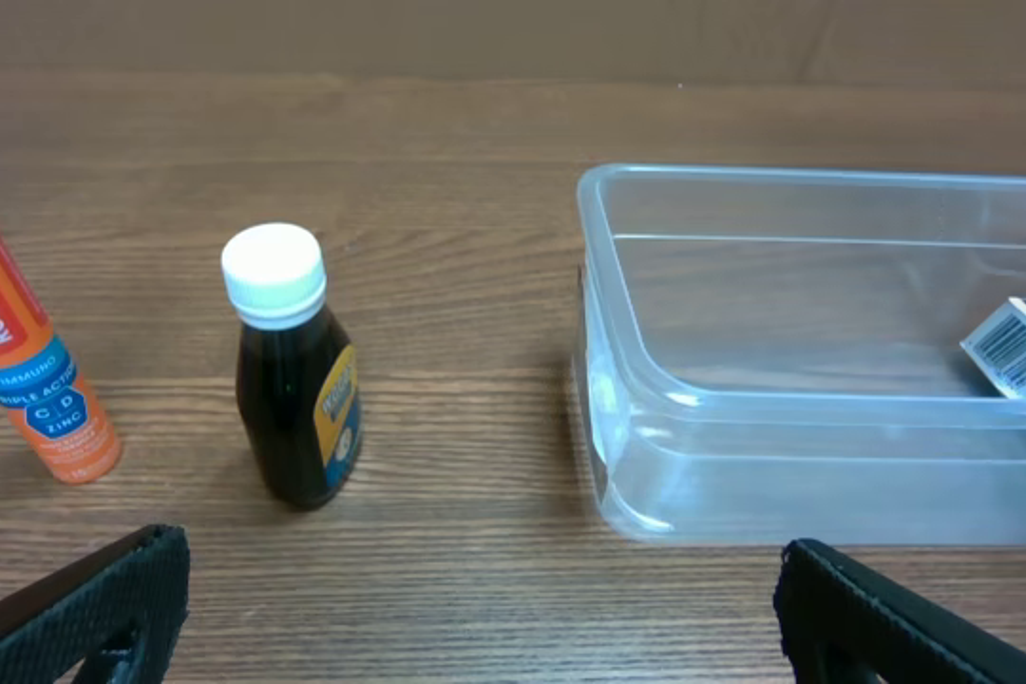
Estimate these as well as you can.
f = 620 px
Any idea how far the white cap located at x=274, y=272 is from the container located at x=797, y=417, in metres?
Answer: 0.155 metres
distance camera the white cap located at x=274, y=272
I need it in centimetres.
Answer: 18.0 centimetres
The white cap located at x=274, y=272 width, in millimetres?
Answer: 28 millimetres
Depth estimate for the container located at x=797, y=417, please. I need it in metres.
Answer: 0.172 metres
